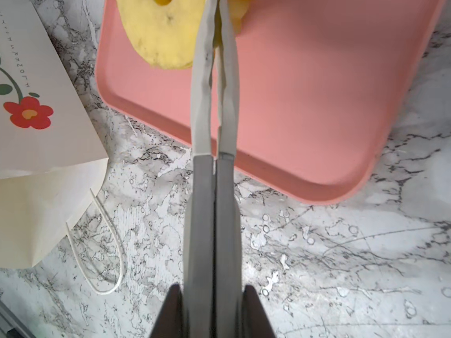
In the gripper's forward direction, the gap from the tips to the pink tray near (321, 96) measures 10.8 cm.
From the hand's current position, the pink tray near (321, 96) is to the right.
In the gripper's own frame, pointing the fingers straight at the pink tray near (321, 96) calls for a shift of 7.1 cm right and 4.0 cm up.
